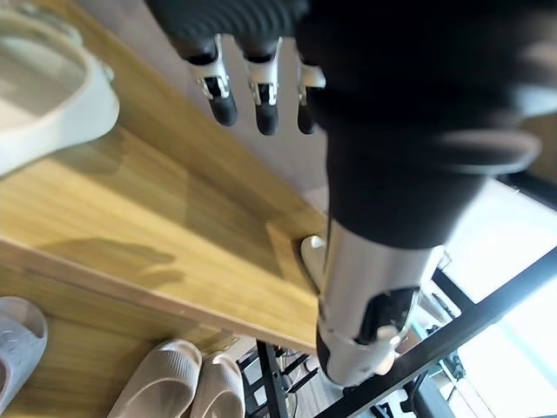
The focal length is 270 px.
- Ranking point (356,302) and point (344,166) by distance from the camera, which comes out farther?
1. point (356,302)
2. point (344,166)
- 1
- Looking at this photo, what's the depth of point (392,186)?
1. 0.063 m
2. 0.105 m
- 1
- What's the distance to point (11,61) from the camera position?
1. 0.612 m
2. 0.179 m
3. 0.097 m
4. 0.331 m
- 2
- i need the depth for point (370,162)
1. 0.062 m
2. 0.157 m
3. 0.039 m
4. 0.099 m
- 1
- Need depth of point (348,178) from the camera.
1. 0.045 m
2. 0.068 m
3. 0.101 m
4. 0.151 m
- 2
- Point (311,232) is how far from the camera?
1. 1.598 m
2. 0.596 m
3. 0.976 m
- 2
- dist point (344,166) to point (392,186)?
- 0.012 m.
